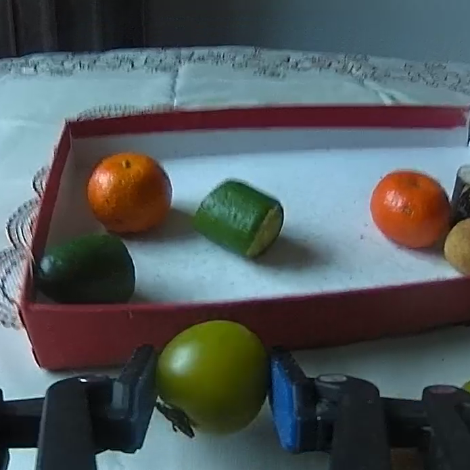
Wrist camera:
Q1. If the cut green cylinder at <241, 219> and the round green fruit at <212, 377> were towed in a line straight toward the camera, would the cut green cylinder at <241, 219> be in front?
A1. no

Q2. Looking through the camera, which side of the orange mandarin at <129, 192> does the round green fruit at <212, 377> not sit on, right or left?
A2. left

Q3. Wedging a spacer between the orange mandarin at <129, 192> and the cut green cylinder at <241, 219>, should it be placed just left or right of the cut green cylinder at <241, 219> in the image?
A3. left

